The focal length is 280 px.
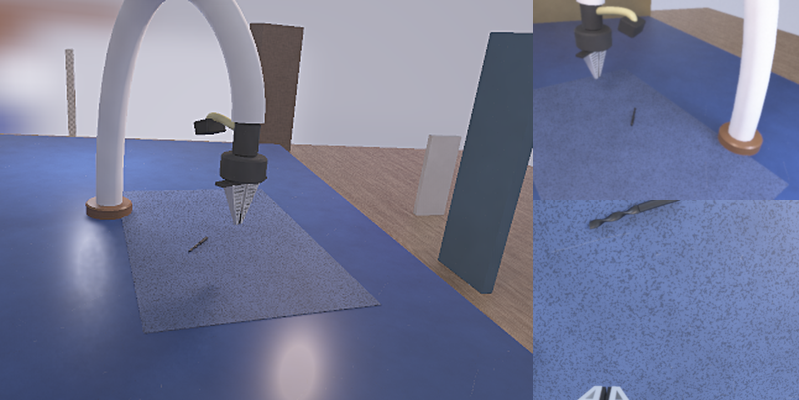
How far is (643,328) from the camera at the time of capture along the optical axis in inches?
8.61

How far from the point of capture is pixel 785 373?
0.781 ft

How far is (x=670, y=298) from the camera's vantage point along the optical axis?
212 millimetres

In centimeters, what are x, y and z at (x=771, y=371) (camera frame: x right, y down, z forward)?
(9.8, 6.4, 23.6)

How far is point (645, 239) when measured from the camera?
0.198 m

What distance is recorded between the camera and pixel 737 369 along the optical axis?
23.4 cm

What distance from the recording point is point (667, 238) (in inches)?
7.79

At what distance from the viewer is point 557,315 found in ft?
0.698

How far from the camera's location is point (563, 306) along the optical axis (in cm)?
21.1

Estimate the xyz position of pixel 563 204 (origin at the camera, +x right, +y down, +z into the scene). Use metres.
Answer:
(-0.074, -0.071, 0.186)

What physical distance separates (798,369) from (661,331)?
138mm

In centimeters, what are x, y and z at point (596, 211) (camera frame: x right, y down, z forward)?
(-4.9, -6.4, 19.0)

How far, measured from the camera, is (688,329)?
0.220 metres
